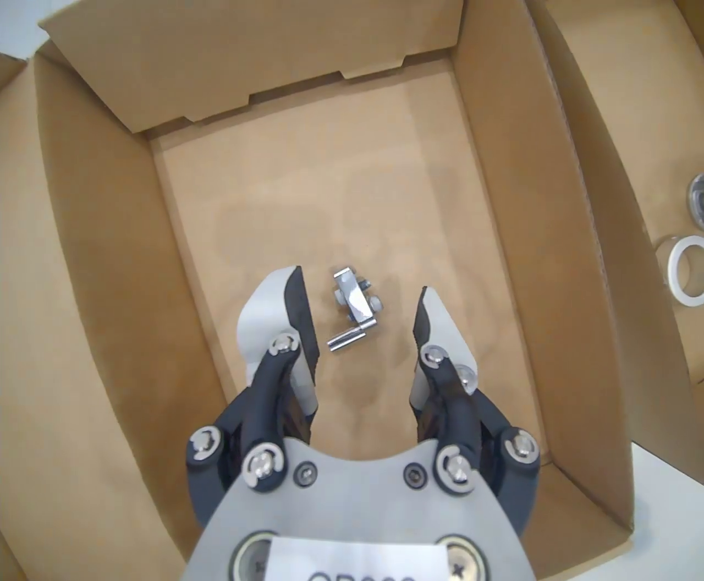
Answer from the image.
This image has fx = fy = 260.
Input: Estimate the distance from the camera to the small shiny metal bracket at pixel (x=354, y=308). In m, please. Format: JSON
Output: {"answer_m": 0.146}
Input: Need depth of point (x=572, y=388) from the camera. In m, please. Format: JSON
Output: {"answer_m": 0.145}
Input: Check whether the distance from the camera to point (x=349, y=308) exceeds 0.2 m. Format: JSON
Output: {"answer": false}
Input: How far off is point (x=207, y=344) from point (x=572, y=388) in m? Format: JSON
Output: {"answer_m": 0.216}
Input: Guess how far point (x=373, y=201) is from the lens. In m, please. Format: JSON
Output: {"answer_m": 0.160}
